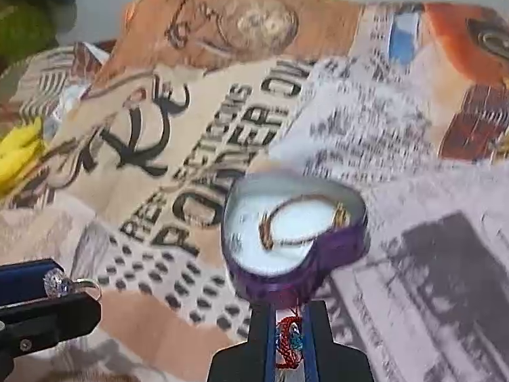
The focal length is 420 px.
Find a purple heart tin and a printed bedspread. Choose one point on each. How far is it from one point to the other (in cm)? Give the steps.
Purple heart tin: at (284, 276), depth ≈ 23.9 cm
Printed bedspread: at (491, 297), depth ≈ 23.8 cm
Difference across the image ≈ 13.3 cm
Depth difference = 23.9 - 23.8 = 0.1 cm
Total distance = √(difference across the image² + depth difference²) = √(13.3² + 0.1²) = 13.3 cm
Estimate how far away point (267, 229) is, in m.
0.281
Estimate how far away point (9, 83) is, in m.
0.992
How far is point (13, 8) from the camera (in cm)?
126.7
